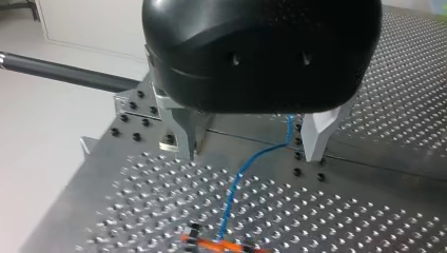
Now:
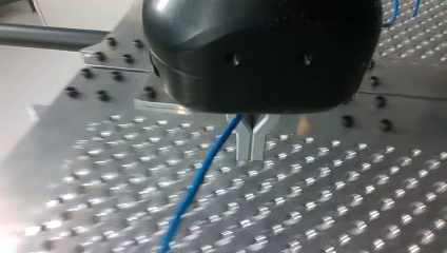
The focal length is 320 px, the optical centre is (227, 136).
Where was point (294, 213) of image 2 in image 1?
[258, 228]
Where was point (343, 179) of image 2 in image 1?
[290, 210]
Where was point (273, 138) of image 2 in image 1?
[250, 179]
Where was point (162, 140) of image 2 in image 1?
[178, 173]
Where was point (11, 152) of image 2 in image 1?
[77, 172]
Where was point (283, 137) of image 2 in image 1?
[256, 178]
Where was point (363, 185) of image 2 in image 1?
[301, 214]
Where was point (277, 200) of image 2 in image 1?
[249, 219]
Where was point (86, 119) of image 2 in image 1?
[126, 153]
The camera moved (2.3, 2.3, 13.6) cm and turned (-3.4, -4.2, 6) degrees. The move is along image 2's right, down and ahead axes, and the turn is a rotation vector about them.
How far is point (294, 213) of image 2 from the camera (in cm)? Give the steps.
Match in image 1: (258, 228)
Lens distortion: small
With the camera's turn undone = (258, 228) rotated by (3.4, 4.2, -6) degrees = (290, 204)
Parallax in y = 204 − 213 = -9 px, too small to triangulate
Estimated depth ≈ 20.5 cm
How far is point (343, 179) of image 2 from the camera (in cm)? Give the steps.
Match in image 1: (290, 210)
Lens distortion: small
With the camera's turn undone = (290, 210) rotated by (3.4, 4.2, -6) degrees = (320, 183)
Parallax in x = 320 − 343 = -23 px
Pixels from centre = 320 − 227 = 93 px
Depth = (focal length × move right − pixels from centre × move ahead) ÷ parallax = (320 × 2.3 − 93 × 13.6) ÷ (-23) = (736 − 1264.8) ÷ (-23) = -528.8 ÷ (-23) = 23.0 cm
